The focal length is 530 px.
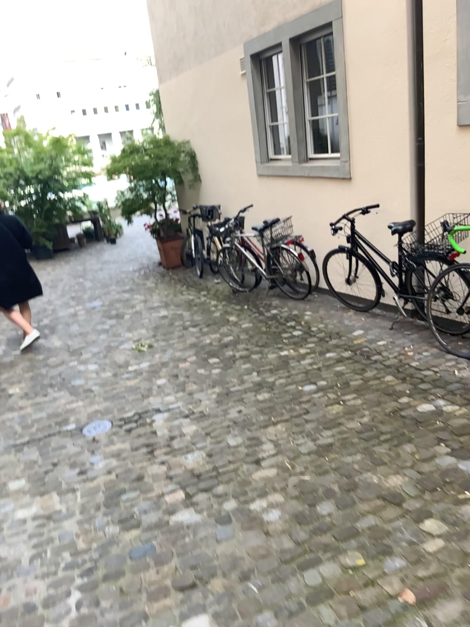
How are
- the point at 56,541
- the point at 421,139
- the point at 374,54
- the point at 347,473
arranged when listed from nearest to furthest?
the point at 56,541
the point at 347,473
the point at 421,139
the point at 374,54

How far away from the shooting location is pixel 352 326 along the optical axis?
15.8ft

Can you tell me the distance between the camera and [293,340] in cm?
462

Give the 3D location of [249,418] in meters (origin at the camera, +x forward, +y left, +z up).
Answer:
(3.24, -0.10, -0.69)

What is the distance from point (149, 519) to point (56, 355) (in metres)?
2.91

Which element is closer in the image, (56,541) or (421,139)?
(56,541)

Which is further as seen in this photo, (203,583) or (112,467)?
(112,467)

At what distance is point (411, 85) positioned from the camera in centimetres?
411

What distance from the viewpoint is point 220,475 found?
2.69 metres

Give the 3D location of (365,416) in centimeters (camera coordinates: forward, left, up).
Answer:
(309, -77, -64)

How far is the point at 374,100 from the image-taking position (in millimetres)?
4531

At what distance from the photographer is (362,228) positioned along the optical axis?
4.98 metres

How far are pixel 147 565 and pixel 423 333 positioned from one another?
9.90ft

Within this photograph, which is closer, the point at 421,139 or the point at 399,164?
the point at 421,139

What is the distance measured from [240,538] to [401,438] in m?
1.08

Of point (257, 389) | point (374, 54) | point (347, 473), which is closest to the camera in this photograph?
point (347, 473)

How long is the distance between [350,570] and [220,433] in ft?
4.18

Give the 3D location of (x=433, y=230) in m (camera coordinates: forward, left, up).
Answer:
(4.23, -1.61, 0.61)

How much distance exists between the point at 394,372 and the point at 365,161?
2.15 meters

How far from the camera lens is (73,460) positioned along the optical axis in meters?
3.01

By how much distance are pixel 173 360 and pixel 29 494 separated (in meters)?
1.91

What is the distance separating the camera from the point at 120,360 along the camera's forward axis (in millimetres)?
4637

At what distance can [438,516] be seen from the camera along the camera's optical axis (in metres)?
2.18
